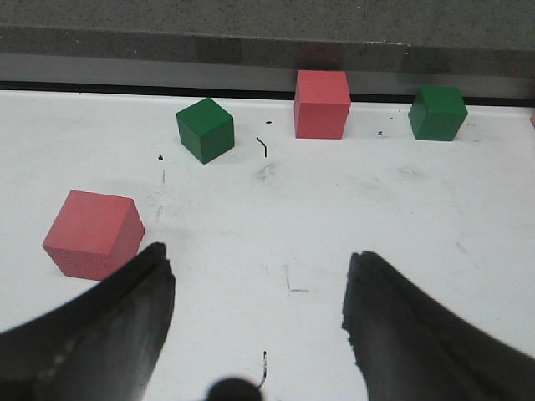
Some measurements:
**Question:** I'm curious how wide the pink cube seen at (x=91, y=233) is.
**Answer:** 8.0 centimeters

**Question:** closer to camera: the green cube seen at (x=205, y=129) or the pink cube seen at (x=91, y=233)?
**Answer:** The pink cube

